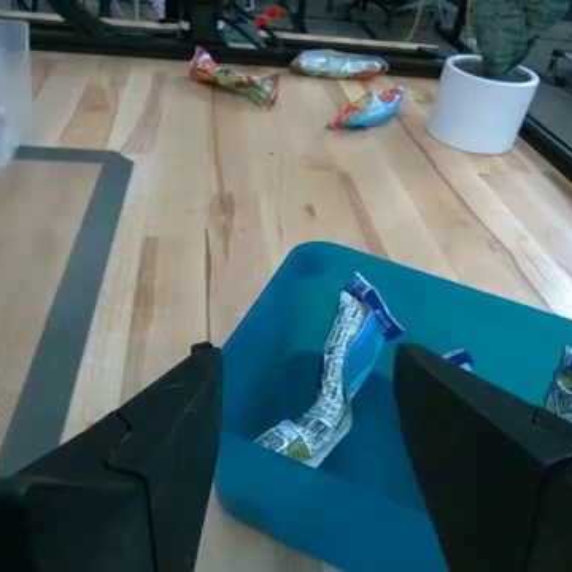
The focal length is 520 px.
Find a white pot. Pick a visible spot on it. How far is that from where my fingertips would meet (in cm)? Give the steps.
Where the fingertips would meet: pixel (319, 372), depth ≈ 10.9 cm
White pot: pixel (480, 110), depth ≈ 51.3 cm
Forward = object depth - fingertip depth = 51.3 - 10.9 = 40.4 cm
Right of the fingertips ≈ 20.0 cm
Down from the fingertips ≈ -19.2 cm
Distance = sqrt(forward^2 + right^2 + down^2) = sqrt(40.4^2 + 20.0^2 + (-19.2)^2) = 49.0 cm
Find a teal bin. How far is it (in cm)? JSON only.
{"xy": [342, 509], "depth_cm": 17.5}
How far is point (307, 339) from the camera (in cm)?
28.5
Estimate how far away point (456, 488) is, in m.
0.080
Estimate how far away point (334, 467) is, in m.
0.238
